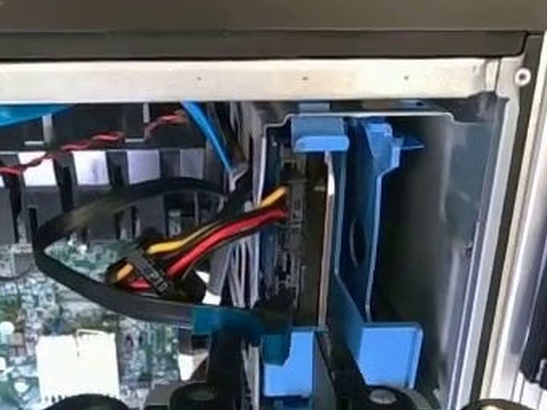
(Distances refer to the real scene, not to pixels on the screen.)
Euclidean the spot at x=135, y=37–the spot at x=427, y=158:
13.1 cm.
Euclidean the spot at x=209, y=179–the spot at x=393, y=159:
7.8 cm.
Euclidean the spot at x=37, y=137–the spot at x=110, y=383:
19.4 cm.
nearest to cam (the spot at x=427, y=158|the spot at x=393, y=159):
The spot at x=393, y=159.
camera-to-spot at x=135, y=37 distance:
15.9 cm.
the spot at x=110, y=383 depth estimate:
36.8 cm.
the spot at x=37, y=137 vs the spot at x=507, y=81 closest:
The spot at x=507, y=81.
